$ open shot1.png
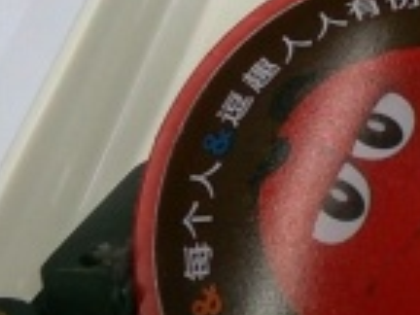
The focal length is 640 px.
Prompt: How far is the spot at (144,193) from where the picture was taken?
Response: 7.5 cm

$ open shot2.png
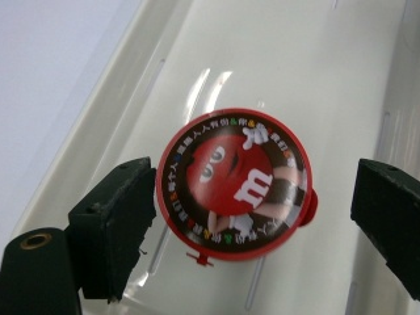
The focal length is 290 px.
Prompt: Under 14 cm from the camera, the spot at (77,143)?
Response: No

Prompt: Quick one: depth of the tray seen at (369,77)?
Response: 20.5 cm

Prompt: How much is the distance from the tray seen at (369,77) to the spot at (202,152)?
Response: 15.8 cm

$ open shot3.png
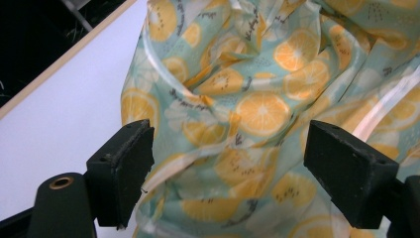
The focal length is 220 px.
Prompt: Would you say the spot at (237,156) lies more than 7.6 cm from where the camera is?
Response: Yes

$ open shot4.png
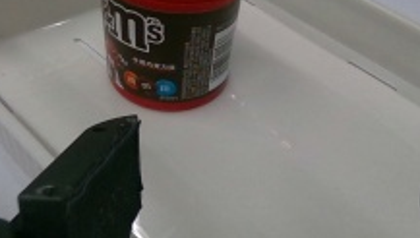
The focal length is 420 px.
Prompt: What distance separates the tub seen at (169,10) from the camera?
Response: 17.3 cm

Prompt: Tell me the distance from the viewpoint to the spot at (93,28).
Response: 26.1 cm

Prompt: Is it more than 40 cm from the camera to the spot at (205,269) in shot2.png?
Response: No

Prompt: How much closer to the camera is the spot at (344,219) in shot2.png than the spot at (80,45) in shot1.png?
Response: 3.6 cm

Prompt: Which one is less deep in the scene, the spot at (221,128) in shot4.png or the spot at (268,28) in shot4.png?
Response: The spot at (221,128) in shot4.png

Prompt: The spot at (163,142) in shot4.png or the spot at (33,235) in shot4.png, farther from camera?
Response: The spot at (163,142) in shot4.png

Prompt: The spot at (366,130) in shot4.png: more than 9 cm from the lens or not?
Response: Yes

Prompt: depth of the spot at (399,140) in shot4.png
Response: 21.8 cm

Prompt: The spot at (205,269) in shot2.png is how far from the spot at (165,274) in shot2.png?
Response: 2.6 cm

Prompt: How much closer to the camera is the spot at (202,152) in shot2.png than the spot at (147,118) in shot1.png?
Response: 11.4 cm

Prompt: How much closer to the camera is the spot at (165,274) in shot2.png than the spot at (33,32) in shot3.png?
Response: 94.4 cm

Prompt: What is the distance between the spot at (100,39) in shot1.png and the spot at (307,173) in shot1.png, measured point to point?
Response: 16.1 cm

